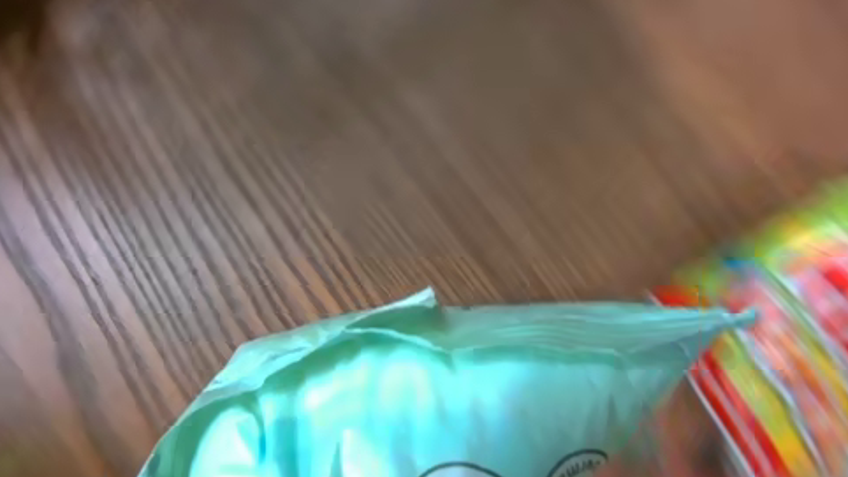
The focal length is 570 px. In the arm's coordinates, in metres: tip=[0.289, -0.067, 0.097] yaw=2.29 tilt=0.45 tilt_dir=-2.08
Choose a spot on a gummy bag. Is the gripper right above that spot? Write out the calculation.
Gummy bag: at (836, 388)
Spot straight below the gripper: (467, 318)
Offset right in the image ≈ 0.121 m
Offset up in the image ≈ -0.018 m
Image right, in the arm's axes = (cos(yaw), sin(yaw)) = (cos(2.29), sin(2.29)) = (-0.659, 0.752)
Image up, in the arm's axes = (-sin(yaw), cos(yaw)) = (-0.752, -0.659)
Move = offset right · image right + offset up · image up = 0.121 · (-0.659, 0.752) + (-0.018) · (-0.752, -0.659) = (-0.066, 0.103) m
Target = tip + move = (0.289, -0.067) + (-0.066, 0.103) = (0.223, 0.036) m
Distance to move = √((-0.066)² + 0.103²) = 0.122 m
Lined up (within 0.02 m)? 0.122 ≥ 0.02, so no
